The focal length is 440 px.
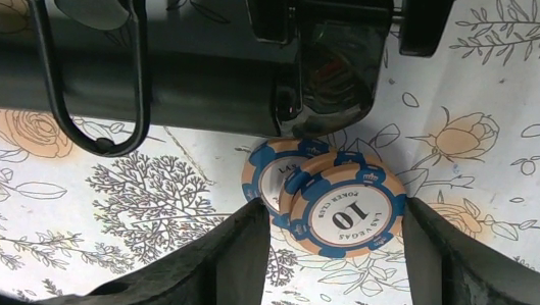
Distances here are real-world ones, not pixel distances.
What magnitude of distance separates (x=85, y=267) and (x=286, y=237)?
0.095m

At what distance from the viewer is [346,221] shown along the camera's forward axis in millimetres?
135

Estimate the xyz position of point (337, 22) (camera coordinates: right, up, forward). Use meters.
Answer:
(0.012, 0.024, 0.079)

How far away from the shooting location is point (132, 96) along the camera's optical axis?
120 mm

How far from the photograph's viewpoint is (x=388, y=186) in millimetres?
130

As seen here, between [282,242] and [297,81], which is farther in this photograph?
[282,242]

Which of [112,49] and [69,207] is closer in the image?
[112,49]

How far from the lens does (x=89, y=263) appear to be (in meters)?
0.203

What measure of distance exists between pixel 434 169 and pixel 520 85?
0.123 ft

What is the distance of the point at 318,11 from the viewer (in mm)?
78

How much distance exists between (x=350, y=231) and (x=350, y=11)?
7.9 centimetres

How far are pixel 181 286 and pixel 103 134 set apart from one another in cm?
9.6

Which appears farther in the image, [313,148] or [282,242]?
[282,242]

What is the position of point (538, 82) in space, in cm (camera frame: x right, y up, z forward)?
(7.6, 2.0, 11.5)

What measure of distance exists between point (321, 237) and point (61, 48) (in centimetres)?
8.8

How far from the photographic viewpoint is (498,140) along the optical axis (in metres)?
0.127

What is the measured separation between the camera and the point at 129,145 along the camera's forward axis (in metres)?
0.123

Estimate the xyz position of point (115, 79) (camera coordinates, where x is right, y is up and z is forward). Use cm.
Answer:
(-3.8, 1.9, 11.9)

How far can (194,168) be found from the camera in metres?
0.160

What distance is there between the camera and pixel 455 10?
11.0cm

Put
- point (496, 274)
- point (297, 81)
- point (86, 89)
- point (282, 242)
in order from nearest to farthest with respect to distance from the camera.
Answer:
point (496, 274), point (297, 81), point (86, 89), point (282, 242)

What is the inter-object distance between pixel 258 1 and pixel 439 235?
0.066m

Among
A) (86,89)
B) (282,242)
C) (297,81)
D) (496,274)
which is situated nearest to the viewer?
(496,274)
